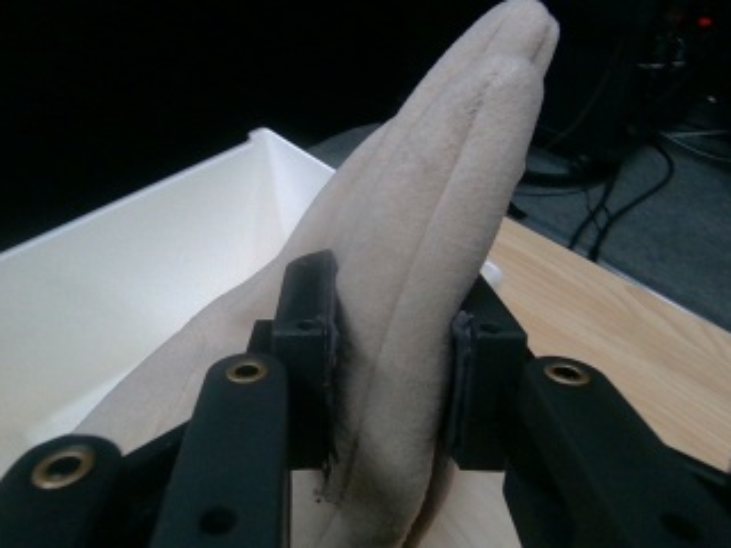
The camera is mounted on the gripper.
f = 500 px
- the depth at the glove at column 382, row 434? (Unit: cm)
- 8.6 cm
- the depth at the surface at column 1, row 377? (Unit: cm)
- 31.0 cm
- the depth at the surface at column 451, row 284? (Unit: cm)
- 8.2 cm
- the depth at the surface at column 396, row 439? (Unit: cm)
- 8.6 cm
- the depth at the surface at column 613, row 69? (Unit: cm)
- 135.3 cm
